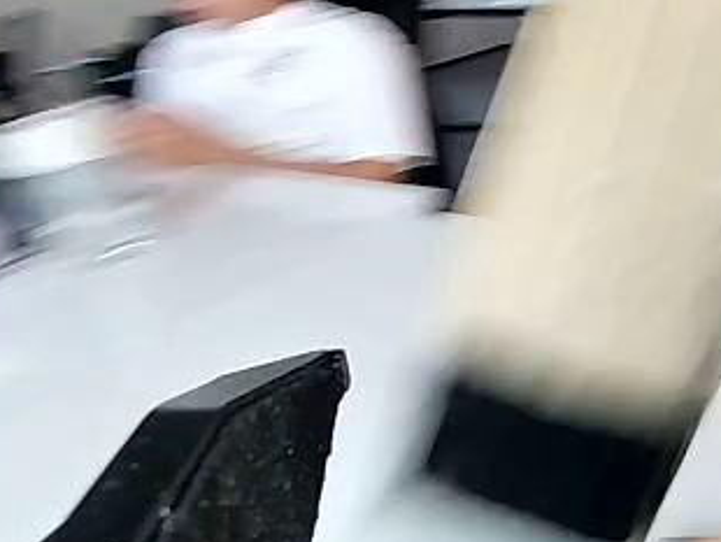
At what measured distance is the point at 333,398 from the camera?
100 millimetres

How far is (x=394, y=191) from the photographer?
0.942 m

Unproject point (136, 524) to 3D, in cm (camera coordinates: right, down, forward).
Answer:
(-1.8, 2.1, 6.2)

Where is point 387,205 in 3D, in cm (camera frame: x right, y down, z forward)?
(3.5, -8.1, 90.1)

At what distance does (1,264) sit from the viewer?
32.30 inches

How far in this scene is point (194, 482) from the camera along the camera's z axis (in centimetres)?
6.6

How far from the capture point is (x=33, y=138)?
797 mm

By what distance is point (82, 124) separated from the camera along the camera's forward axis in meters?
0.789

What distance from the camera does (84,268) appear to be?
2.747ft

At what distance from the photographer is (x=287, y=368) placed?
92 millimetres

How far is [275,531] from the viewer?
0.268 feet
